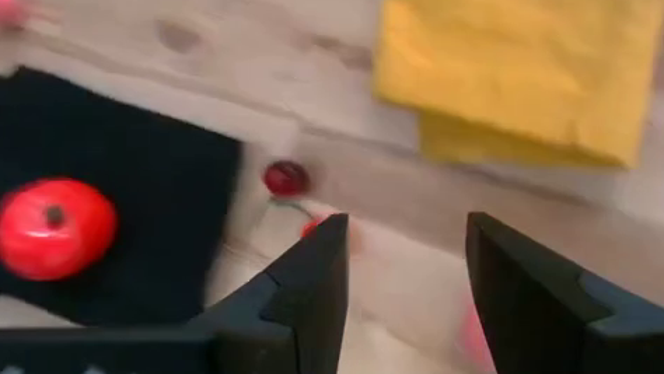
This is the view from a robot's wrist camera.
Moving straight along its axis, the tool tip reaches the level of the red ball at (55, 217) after 0.129m.
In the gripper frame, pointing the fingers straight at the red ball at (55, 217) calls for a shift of 0.188m left and 0.067m down.
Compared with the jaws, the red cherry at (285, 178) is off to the left.
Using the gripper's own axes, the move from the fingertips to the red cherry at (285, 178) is 0.055m left, 0.040m down and 0.123m forward.
